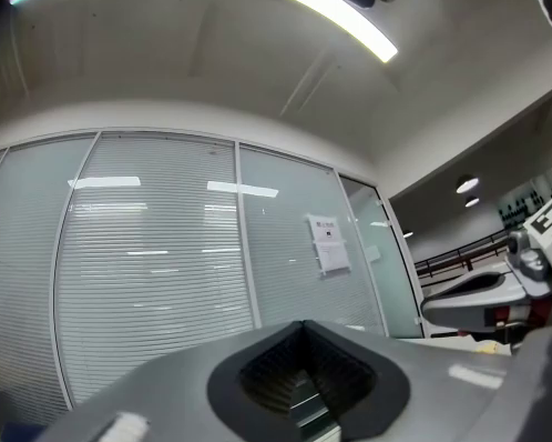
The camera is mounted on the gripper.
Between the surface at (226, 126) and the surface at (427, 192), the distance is 3.86 m.
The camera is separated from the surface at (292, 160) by 1.54 m.
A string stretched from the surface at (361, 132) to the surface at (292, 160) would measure 1.97 m.
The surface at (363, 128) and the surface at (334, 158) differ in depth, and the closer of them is the surface at (334, 158).
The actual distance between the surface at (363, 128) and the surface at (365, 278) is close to 2.59 m.
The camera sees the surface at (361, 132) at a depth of 2.57 m.
